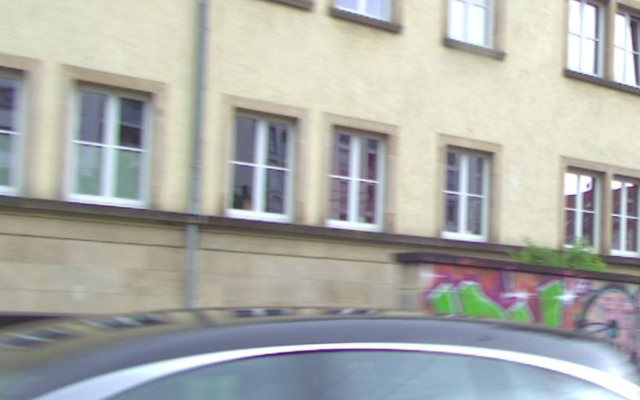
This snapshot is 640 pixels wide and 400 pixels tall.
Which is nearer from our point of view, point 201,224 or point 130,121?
point 201,224

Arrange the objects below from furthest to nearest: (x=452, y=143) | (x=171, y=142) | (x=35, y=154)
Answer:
(x=452, y=143) → (x=171, y=142) → (x=35, y=154)

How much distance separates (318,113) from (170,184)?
2.88m

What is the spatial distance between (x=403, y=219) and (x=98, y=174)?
5.31 m

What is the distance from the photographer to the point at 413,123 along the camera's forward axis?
15107mm

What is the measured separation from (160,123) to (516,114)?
23.5 feet

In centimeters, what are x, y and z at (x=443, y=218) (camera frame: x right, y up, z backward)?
(242, -33, -1512)

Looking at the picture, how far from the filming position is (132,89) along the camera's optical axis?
1338 centimetres

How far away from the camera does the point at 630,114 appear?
57.1 feet

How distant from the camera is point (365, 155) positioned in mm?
15373

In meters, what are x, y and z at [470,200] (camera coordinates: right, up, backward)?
(3.36, -0.01, -17.24)

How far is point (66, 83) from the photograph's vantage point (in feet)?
42.0

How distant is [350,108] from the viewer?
47.9ft

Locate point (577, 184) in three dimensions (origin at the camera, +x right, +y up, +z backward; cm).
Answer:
(572, 35, -1686)

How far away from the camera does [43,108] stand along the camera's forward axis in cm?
1262

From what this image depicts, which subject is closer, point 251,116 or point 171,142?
point 171,142

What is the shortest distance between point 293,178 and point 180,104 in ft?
7.29

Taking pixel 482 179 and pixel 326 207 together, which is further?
pixel 482 179

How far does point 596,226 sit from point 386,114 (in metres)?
5.75

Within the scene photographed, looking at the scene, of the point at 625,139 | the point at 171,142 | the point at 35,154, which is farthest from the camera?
the point at 625,139

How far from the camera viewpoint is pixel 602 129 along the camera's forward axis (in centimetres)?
1703

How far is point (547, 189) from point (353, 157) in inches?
175

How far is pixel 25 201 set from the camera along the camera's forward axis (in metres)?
12.1
